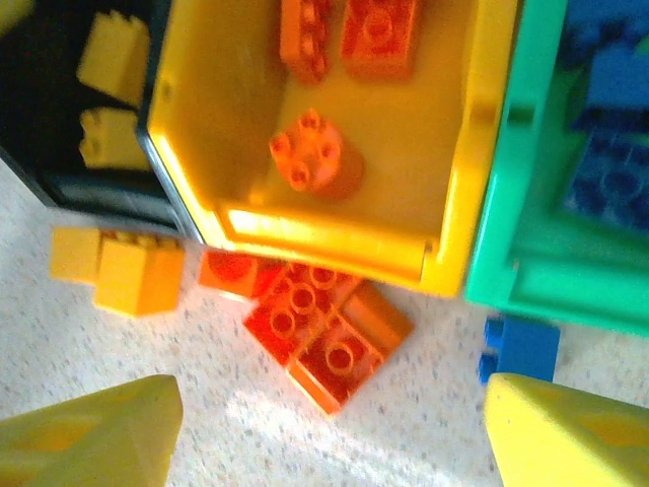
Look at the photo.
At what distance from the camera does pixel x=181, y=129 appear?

Maybe 15.2 cm.

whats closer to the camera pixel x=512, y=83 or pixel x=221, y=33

Closer: pixel x=512, y=83

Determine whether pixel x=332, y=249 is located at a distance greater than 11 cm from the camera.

Yes

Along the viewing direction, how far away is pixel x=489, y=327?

About 16.4 cm from the camera.

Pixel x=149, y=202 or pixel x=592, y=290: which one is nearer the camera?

Pixel x=592, y=290 is closest.

